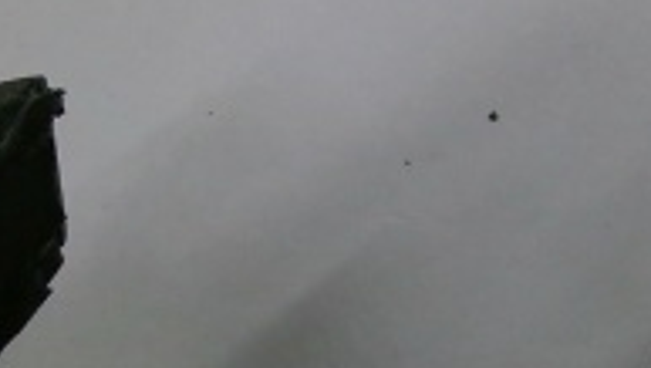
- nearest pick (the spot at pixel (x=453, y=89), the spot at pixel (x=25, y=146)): the spot at pixel (x=25, y=146)
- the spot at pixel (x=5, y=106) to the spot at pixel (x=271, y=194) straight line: 6.0 cm
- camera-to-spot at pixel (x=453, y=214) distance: 12.6 cm
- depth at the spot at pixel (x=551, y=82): 13.0 cm
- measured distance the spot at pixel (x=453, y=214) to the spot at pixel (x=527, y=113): 2.3 cm
